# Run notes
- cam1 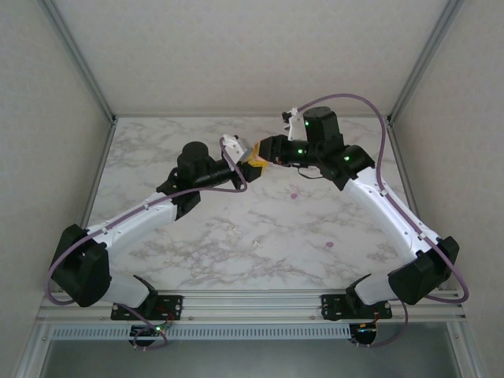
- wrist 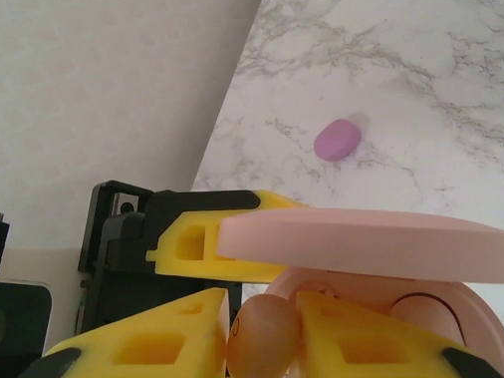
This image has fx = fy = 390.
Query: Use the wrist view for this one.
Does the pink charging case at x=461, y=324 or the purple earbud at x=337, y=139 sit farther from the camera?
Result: The purple earbud.
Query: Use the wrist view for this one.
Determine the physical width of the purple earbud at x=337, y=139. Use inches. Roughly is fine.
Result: About 2 inches.
